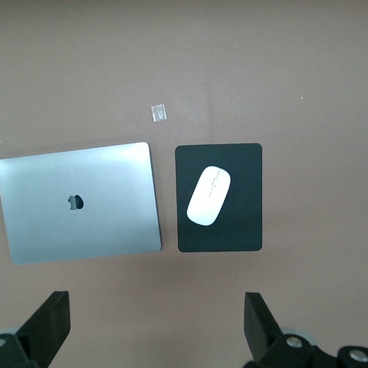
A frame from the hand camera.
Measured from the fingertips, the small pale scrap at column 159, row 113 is forty-four centimetres away.
